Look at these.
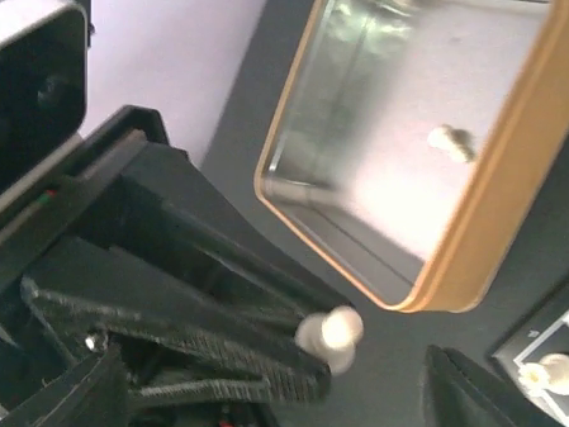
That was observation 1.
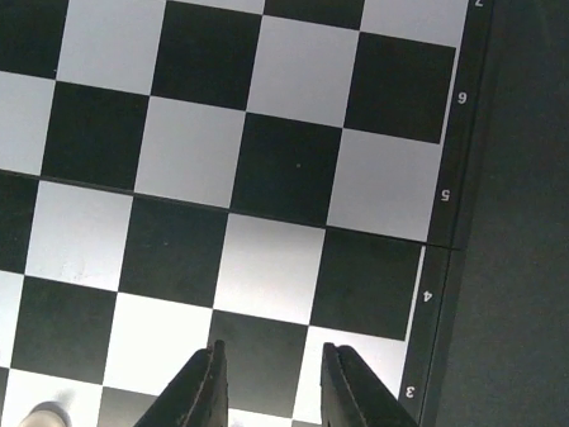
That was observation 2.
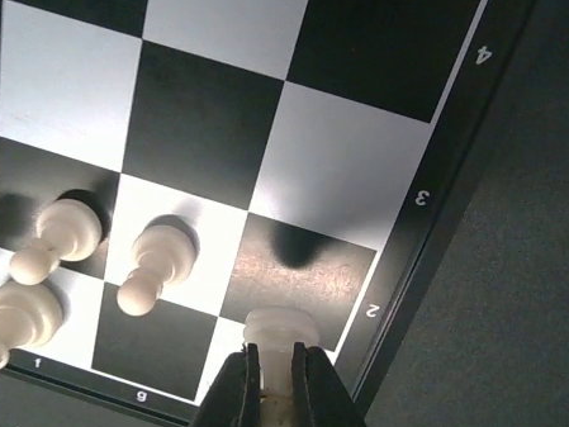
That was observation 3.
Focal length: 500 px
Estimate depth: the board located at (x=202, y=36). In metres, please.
0.101
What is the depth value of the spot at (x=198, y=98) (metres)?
0.106
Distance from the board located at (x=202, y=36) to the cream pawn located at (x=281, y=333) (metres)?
0.063
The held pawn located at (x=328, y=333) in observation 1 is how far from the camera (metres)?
0.125
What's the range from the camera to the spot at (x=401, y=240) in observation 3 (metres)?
0.115
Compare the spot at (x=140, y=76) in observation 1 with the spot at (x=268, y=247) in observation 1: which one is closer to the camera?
spot at (x=268, y=247) in observation 1
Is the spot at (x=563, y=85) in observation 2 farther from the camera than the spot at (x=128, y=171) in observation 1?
yes
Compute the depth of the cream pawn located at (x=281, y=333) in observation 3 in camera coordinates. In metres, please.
0.099
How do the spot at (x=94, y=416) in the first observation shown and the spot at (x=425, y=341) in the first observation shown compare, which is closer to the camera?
spot at (x=94, y=416) in the first observation shown
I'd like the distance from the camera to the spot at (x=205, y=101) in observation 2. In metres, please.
0.157
